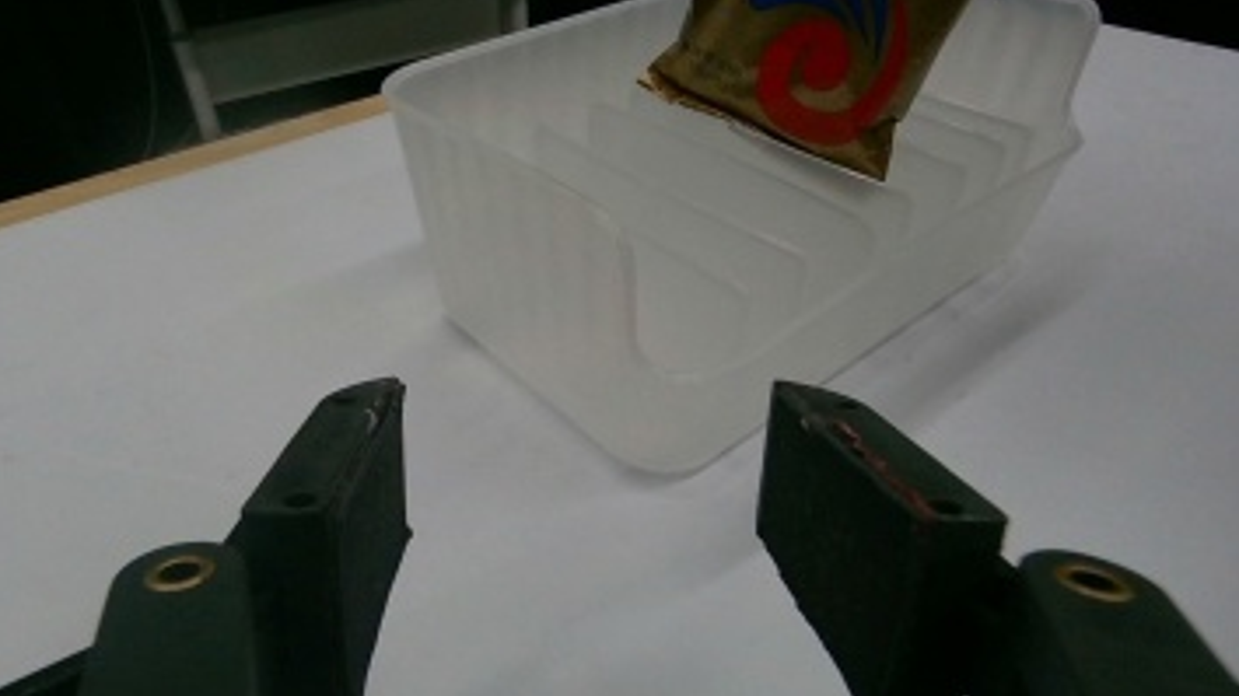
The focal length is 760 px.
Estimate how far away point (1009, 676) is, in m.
0.064
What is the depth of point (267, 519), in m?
0.072
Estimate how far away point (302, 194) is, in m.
0.389
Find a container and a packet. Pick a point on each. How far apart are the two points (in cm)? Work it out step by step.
Container: at (593, 274), depth: about 19.7 cm
Packet: at (813, 57), depth: about 24.4 cm
Offset across the image: about 10.9 cm
Depth offset = 24.4 - 19.7 = 4.7 cm
Straight-line distance = sqrt(offset across the image^2 + depth offset^2) = sqrt(10.9^2 + 4.7^2) = 11.9 cm
